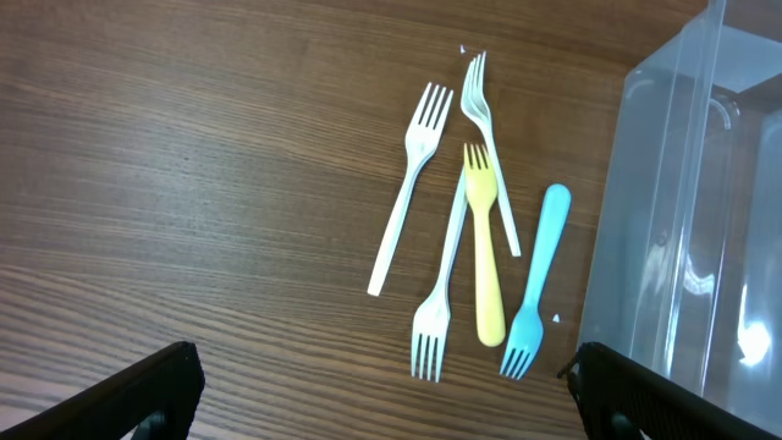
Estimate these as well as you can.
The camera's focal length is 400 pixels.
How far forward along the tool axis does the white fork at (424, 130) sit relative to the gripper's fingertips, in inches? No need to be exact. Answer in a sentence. Only counting the approach direction, the white fork at (424, 130) is forward of the fingertip plane by 10 inches.
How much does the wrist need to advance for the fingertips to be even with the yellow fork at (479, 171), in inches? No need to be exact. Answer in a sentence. The approach-axis offset between the TCP and the yellow fork at (479, 171) is 9 inches.
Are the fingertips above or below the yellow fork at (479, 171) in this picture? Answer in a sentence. The fingertips appear below the yellow fork at (479, 171) in the picture.
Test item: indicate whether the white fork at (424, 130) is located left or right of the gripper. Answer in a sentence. In this image, the white fork at (424, 130) sits on the gripper's right.
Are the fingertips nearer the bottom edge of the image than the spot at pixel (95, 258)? Yes.
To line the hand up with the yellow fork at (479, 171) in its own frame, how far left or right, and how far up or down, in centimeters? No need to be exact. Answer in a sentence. In the gripper's own frame, pointing the fingers straight at the yellow fork at (479, 171) calls for a shift of 7 centimeters to the right and 3 centimeters down.
